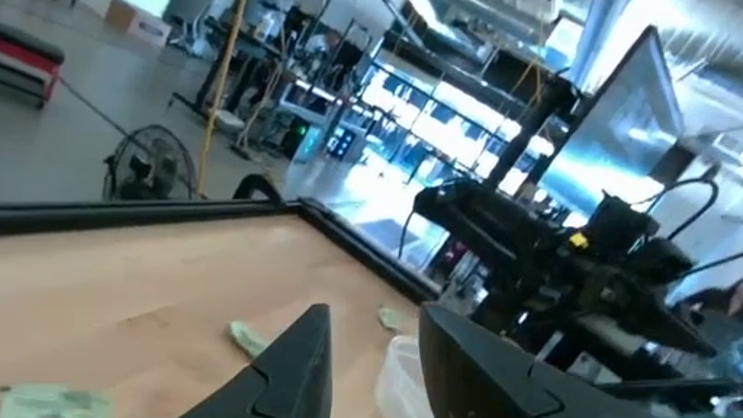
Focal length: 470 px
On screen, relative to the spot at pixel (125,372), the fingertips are higher.
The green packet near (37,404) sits 235 millimeters from the gripper's fingertips.
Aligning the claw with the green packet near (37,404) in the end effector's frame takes 170 millimeters to the left and 118 millimeters down.
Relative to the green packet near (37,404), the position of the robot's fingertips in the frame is higher.
